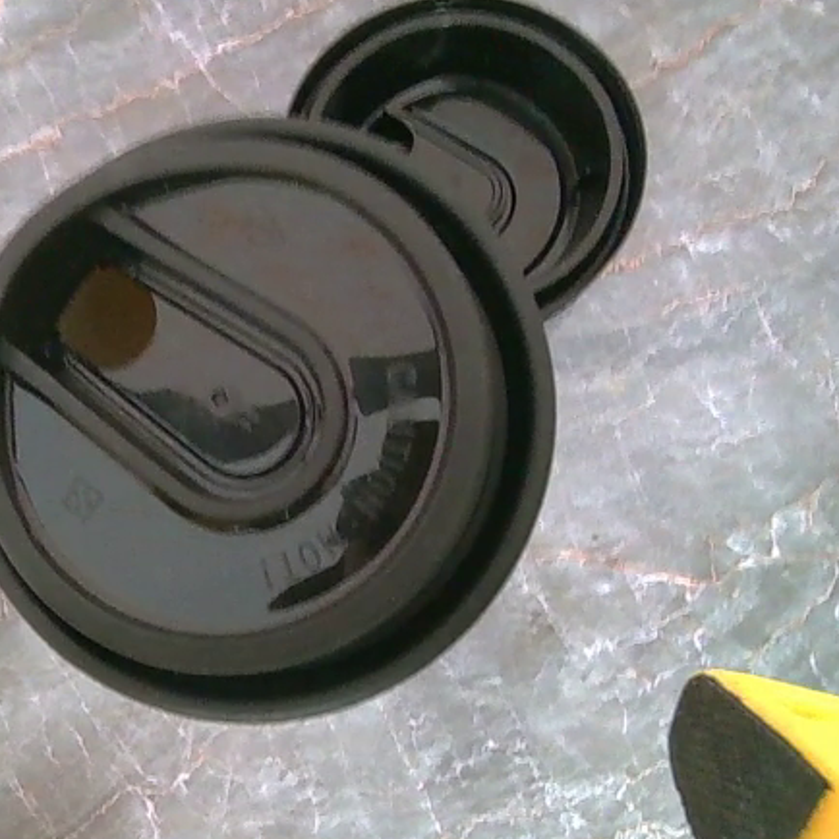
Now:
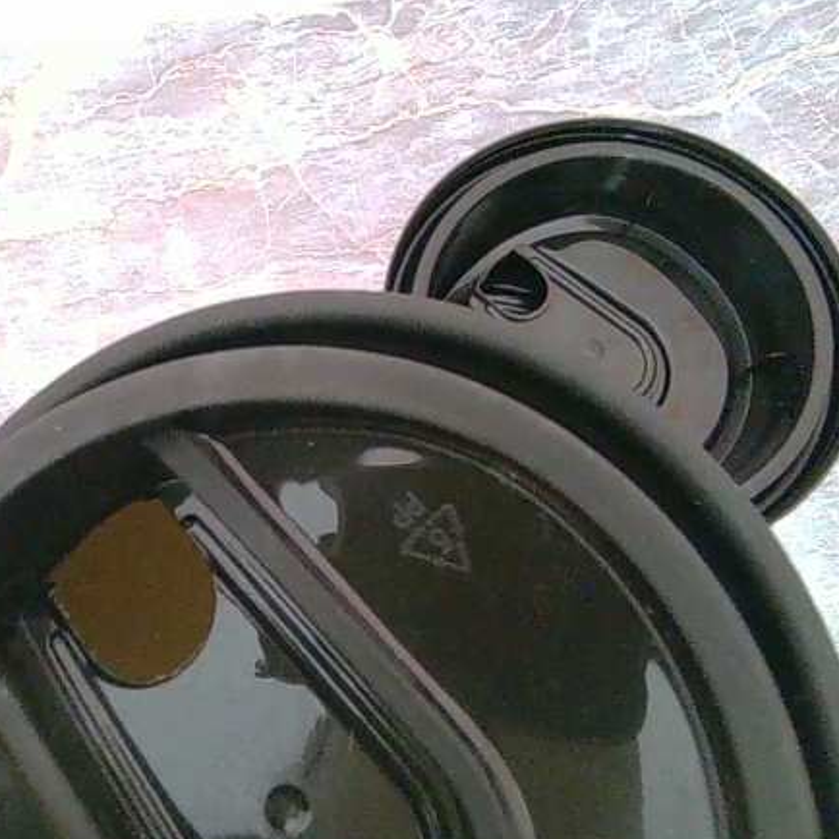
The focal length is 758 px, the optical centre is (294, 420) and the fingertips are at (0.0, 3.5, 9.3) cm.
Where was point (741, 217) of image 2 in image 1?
[542, 56]
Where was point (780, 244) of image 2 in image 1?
[573, 71]
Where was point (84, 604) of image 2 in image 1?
[80, 336]
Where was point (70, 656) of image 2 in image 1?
[81, 365]
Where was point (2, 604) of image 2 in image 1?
[34, 340]
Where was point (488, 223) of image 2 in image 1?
[361, 91]
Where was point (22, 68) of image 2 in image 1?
out of view
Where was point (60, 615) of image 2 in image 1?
[69, 348]
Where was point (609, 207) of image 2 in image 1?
[458, 68]
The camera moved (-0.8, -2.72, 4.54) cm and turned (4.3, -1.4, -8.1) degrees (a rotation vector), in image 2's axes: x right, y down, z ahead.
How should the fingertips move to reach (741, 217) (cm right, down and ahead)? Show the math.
In image 1: (542, 56)
Lens distortion: small
Corrected for the turn = (542, 56) rotated by (-4.3, 1.4, 8.1) degrees = (599, 159)
Disparity in x = 599 − 741 = -142 px
Pixels from centre = 599 − 294 = 305 px
Depth = (focal length × move right − pixels from centre × move ahead) ÷ disparity = (758 × (-0.8) − 305 × 4.54) ÷ (-142) = (-606.4 − 1384.7) ÷ (-142) = -1991.1 ÷ (-142) = 14.0 cm
Right of the camera ≈ 8.4 cm
Down from the camera ≈ -3.8 cm
Offset = (right, down, depth) − fingertips = (8.4, -3.8, 14.0) − (0.0, 3.5, 9.3) = (8.4, -7.3, 4.7) cm
Between the fingers? no
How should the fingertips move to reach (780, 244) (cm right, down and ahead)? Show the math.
In image 1: (573, 71)
Lens distortion: small
Corrected for the turn = (573, 71) rotated by (-4.3, 1.4, 8.1) degrees = (627, 177)
Disparity in x = 627 − 780 = -153 px
Pixels from centre = 627 − 294 = 333 px
Depth = (focal length × move right − pixels from centre × move ahead) ÷ disparity = (758 × (-0.8) − 333 × 4.54) ÷ (-153) = (-606.4 − 1511.82) ÷ (-153) = -2118.22 ÷ (-153) = 13.8 cm
Right of the camera = (x − centre x) × depth ÷ focal length = (780 − 294) × 13.8 ÷ 758 = 8.8 cm
Down from the camera = (y − centre y) × depth ÷ focal length = (244 − 420) × 13.8 ÷ 758 = -3.2 cm
Offset = (right, down, depth) − fingertips = (8.8, -3.2, 13.8) − (0.0, 3.5, 9.3) = (8.8, -6.7, 4.5) cm
Between the fingers? no
